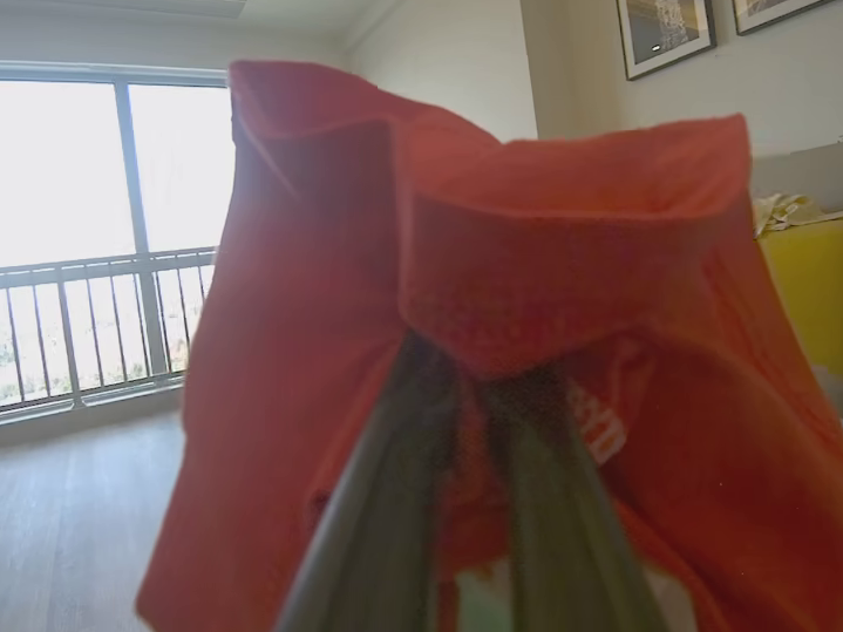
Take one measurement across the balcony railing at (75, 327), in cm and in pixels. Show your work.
Physical size ≈ 74.3 cm
Endpoints: (69, 261), (83, 399)
Size in the image = √((83 - 69)² + (399 - 261)²) = 139 px
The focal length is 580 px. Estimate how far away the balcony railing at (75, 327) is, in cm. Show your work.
Depth = focal length × physical size / size in the image = 580 × 74.3 / 139 = 310.0 cm
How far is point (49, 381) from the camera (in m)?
2.94
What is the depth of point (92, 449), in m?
2.53
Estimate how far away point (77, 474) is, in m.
2.21
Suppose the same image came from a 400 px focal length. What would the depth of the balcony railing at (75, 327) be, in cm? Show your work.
Depth = focal length × physical size / size in the image = 400 × 74.3 / 139 = 213.8 cm
